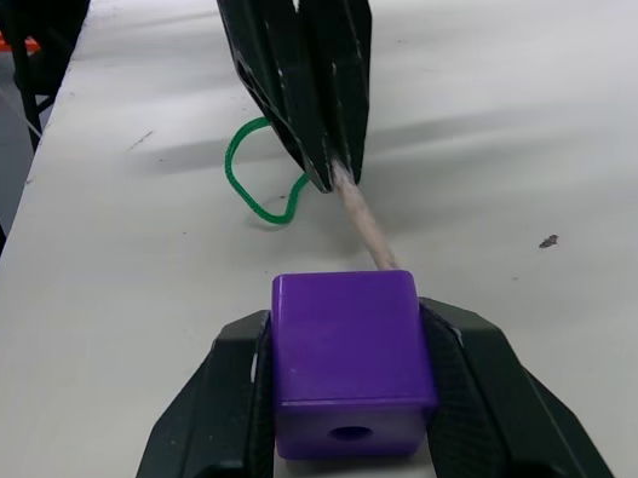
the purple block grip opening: 2.6 centimetres
